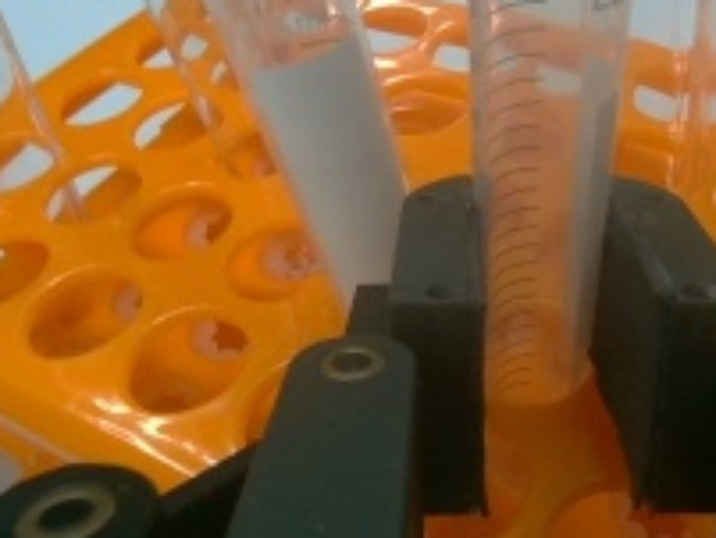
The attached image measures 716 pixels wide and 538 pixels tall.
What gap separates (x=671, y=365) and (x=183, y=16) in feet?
0.325

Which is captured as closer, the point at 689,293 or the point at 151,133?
the point at 689,293

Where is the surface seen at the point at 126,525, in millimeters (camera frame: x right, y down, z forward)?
(-17, 19, 61)

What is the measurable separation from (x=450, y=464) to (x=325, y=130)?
0.040 m

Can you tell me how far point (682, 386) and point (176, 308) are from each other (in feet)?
0.263

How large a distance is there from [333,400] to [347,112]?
35 mm

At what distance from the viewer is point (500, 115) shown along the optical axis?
7.2 cm

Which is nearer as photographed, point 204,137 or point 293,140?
point 293,140

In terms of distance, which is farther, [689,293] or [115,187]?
[115,187]

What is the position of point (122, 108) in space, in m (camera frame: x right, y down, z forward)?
(-0.052, -0.036, 0.185)

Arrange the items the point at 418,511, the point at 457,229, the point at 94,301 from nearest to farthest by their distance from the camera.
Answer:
the point at 418,511
the point at 457,229
the point at 94,301

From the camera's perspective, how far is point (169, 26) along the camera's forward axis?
0.136 metres

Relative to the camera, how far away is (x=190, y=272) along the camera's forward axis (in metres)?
0.132

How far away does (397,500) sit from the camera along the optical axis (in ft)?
0.186

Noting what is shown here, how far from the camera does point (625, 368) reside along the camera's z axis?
82 mm

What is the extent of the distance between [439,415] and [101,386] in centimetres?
6.1

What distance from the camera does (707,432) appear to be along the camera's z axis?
0.248ft

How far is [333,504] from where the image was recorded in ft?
0.187

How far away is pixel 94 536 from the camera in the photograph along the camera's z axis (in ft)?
0.199

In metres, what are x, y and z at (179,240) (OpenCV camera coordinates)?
(-0.031, -0.005, 0.146)

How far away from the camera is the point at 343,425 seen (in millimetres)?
65

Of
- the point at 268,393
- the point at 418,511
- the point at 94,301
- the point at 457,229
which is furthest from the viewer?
the point at 94,301
